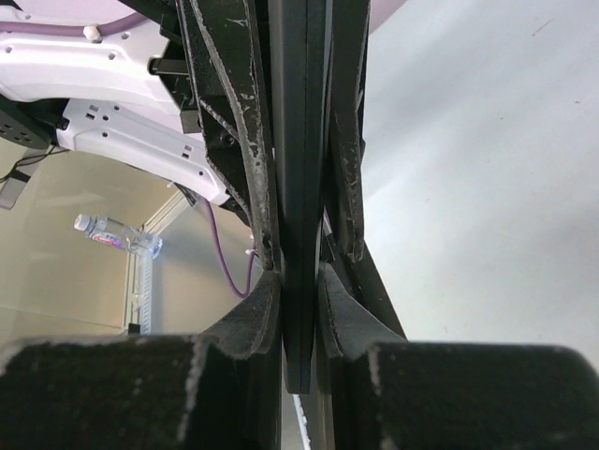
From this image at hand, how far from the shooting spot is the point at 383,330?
80 millimetres

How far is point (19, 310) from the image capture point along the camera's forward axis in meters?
1.323

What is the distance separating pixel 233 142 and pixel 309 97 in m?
0.080

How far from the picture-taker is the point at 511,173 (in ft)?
1.279

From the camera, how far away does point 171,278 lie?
792mm

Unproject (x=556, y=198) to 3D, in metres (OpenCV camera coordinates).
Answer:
(0.246, -0.028, 0.352)

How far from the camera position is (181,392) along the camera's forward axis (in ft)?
0.111

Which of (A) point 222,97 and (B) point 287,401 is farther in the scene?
(B) point 287,401

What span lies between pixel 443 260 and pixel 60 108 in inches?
16.69

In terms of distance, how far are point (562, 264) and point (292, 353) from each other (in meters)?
0.316

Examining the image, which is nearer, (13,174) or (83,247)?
(13,174)

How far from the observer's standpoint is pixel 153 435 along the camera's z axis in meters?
0.030

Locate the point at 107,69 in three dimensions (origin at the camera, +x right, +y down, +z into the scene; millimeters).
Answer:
(-158, -127, 292)

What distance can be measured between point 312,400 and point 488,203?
30.8 cm

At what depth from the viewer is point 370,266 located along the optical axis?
0.472m

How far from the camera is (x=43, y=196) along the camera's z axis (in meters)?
1.343

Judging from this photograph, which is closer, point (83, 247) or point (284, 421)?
point (284, 421)

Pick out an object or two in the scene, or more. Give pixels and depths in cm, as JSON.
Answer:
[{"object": "remote", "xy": [299, 187], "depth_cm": 9.3}]
